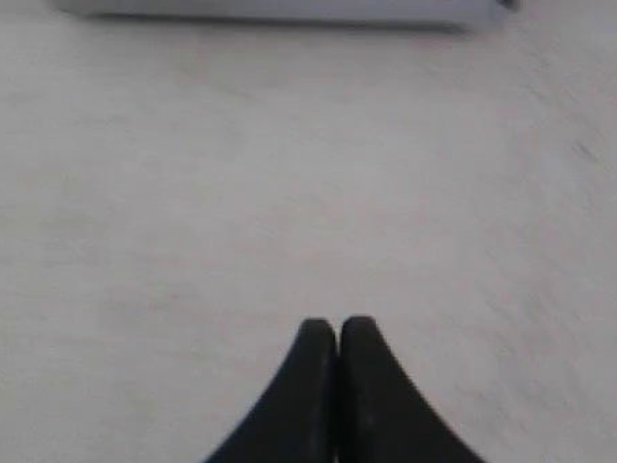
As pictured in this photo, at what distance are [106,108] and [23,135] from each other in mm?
34

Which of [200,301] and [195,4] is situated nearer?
[200,301]

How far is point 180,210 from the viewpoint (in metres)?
0.25

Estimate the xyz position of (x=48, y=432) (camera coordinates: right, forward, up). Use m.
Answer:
(-0.084, 0.229, -0.065)

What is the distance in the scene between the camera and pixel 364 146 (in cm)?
24.5

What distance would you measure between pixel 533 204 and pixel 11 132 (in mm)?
203

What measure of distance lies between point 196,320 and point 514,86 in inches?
5.58

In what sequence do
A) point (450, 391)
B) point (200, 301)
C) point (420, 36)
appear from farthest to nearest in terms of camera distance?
1. point (420, 36)
2. point (200, 301)
3. point (450, 391)

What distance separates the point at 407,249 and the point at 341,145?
4.8 cm

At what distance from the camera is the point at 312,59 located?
0.26m

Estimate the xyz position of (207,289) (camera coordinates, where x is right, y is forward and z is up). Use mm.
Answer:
(-35, 237, -20)

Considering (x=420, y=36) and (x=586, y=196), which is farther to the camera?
(x=420, y=36)

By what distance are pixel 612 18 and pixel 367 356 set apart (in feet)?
0.67

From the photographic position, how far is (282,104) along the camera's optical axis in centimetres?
25.7

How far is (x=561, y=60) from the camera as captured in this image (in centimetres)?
24.3

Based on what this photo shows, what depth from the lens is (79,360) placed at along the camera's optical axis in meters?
0.24

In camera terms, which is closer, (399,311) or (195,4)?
(399,311)

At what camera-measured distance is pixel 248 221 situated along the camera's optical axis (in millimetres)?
243

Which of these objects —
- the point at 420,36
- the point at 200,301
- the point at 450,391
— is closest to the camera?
the point at 450,391

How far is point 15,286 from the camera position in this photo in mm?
250

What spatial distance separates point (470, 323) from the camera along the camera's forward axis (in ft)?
0.71

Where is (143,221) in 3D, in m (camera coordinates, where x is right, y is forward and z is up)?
(-0.060, 0.250, 0.004)

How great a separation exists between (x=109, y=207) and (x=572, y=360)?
0.17 metres
